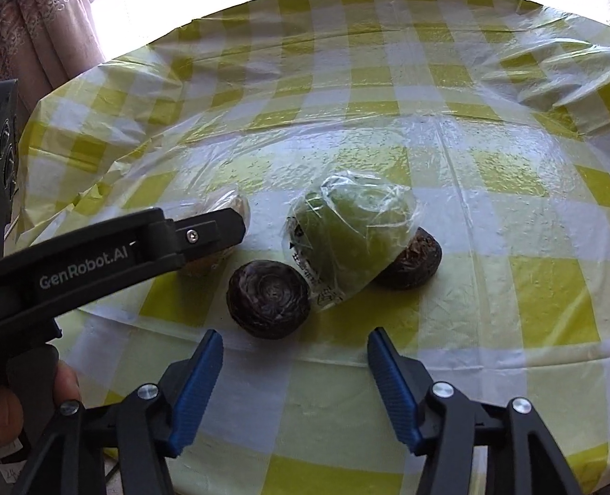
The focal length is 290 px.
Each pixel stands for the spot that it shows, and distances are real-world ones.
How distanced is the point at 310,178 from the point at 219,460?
192mm

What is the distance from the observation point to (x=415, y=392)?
2.85 inches

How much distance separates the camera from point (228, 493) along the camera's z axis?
8.8 cm

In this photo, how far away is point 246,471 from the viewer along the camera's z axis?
9.5 cm

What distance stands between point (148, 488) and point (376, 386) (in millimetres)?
98

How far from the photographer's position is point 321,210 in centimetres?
11.9

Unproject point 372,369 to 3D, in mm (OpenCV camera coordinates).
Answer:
(29, 50, 110)

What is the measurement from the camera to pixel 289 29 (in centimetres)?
40.0

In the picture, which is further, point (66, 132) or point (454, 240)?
point (66, 132)

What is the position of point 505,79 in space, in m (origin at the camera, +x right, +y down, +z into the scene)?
(0.268, -0.229, 0.265)

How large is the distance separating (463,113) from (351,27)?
0.274 meters

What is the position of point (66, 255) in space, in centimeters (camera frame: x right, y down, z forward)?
(-6.6, 0.1, 6.0)

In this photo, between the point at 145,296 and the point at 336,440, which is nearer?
the point at 336,440

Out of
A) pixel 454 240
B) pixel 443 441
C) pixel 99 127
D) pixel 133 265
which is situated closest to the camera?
pixel 443 441

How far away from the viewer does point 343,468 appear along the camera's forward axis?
0.090 metres

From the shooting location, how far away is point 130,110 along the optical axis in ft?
1.275

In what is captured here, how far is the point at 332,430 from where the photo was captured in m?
0.102

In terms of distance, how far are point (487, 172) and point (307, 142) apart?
0.518ft

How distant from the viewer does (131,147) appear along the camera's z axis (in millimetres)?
388

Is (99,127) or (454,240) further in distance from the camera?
(99,127)

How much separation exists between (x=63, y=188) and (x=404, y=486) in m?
0.500

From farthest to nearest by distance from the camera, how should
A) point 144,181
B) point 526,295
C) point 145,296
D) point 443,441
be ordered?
1. point 144,181
2. point 145,296
3. point 526,295
4. point 443,441

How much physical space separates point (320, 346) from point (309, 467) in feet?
0.185
